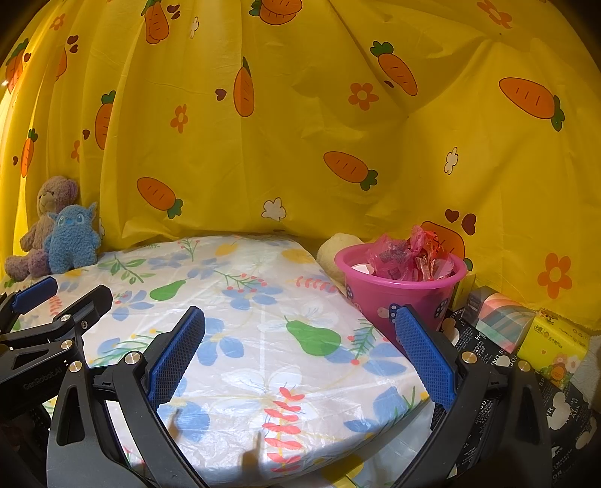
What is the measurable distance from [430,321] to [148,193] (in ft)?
2.445

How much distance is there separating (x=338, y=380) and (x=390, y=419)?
7.6cm

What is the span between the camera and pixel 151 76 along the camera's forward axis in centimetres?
43.2

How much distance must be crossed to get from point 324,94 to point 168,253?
607 mm

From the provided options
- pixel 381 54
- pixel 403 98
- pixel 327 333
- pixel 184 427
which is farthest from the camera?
pixel 403 98

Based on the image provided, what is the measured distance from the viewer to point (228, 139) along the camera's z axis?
484mm

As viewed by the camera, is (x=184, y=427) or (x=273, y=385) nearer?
(x=184, y=427)

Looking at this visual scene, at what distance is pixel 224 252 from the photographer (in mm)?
564

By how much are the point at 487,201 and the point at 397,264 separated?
0.955 feet

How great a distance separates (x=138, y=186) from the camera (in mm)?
541

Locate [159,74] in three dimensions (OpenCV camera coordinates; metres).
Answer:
(-0.403, -0.498, 0.441)

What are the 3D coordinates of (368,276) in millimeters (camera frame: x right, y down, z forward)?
(96, 42, 309)

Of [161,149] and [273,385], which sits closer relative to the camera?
[273,385]

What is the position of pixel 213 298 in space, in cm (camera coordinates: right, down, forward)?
(-14.9, 9.2, 37.9)

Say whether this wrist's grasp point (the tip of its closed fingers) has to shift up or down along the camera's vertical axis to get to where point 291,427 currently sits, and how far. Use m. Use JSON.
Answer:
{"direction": "down", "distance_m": 0.133}

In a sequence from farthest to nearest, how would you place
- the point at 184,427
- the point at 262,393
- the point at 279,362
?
the point at 279,362, the point at 262,393, the point at 184,427

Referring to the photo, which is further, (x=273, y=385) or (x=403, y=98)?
(x=403, y=98)

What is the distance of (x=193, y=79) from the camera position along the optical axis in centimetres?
43.4

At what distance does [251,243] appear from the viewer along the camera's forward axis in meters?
0.588

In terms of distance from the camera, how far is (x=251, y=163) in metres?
0.516

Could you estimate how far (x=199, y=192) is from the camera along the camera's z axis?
1.858 ft

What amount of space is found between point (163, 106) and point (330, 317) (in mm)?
686

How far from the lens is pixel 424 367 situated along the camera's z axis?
7.2 cm

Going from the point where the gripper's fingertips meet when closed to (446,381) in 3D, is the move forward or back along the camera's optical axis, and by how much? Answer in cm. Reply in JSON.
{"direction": "back", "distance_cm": 7.4}

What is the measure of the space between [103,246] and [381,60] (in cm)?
93.4

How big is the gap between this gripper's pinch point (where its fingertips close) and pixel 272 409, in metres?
0.141

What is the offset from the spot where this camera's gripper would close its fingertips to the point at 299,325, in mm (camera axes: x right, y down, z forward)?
(1, 79, 193)
